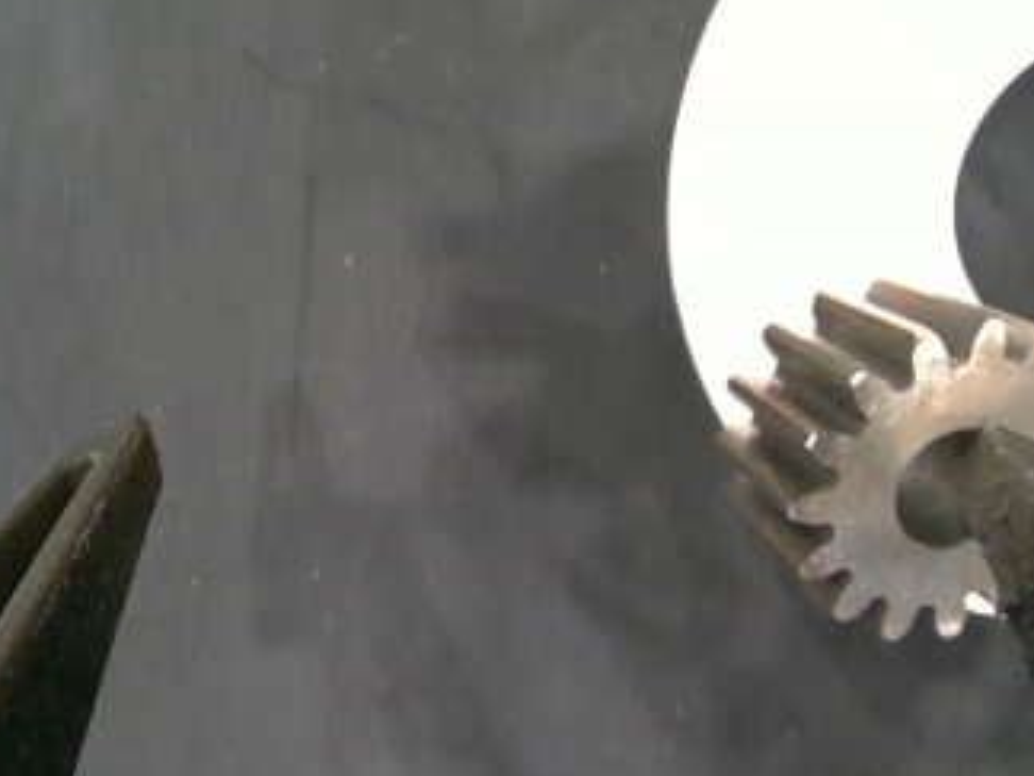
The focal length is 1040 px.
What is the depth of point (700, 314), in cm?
17.1
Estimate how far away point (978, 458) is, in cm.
12.0
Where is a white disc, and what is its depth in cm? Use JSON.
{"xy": [888, 17], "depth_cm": 15.3}
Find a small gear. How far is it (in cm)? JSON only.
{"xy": [914, 368], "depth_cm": 12.0}
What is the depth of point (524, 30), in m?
0.168
